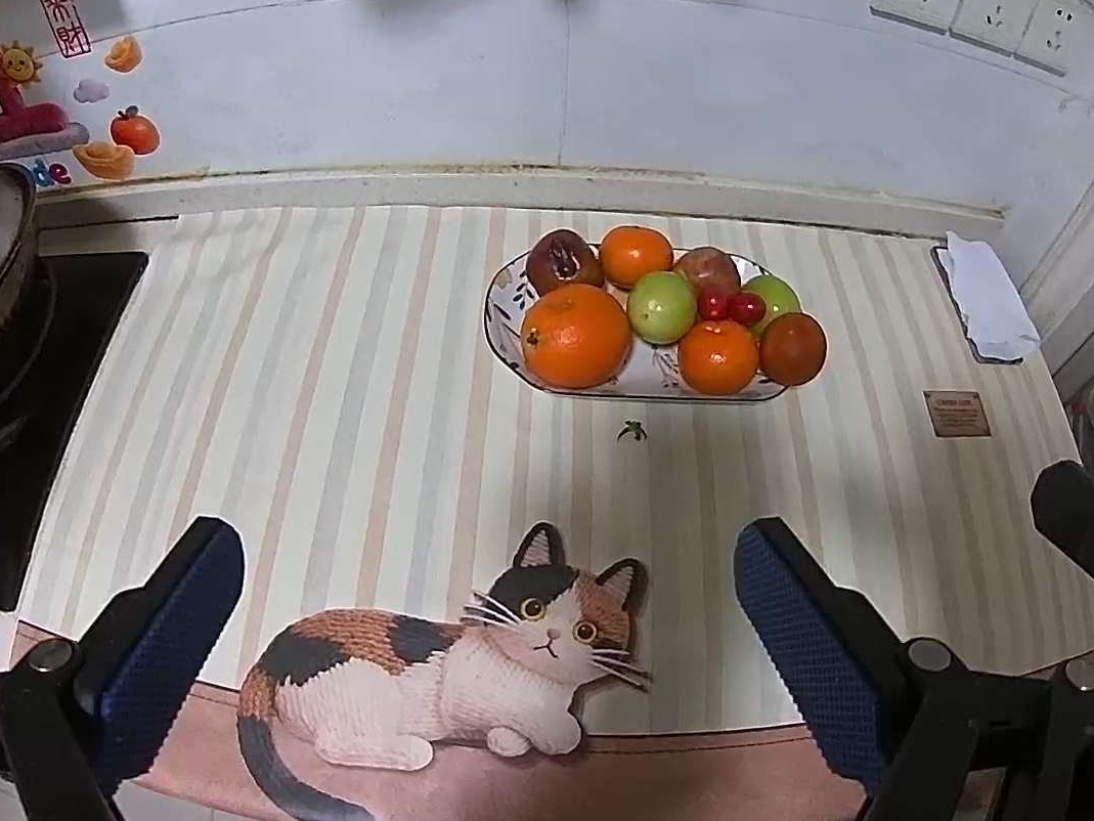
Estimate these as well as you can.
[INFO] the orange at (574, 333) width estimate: 8 cm
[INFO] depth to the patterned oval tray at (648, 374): 48 cm
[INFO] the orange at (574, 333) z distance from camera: 43 cm
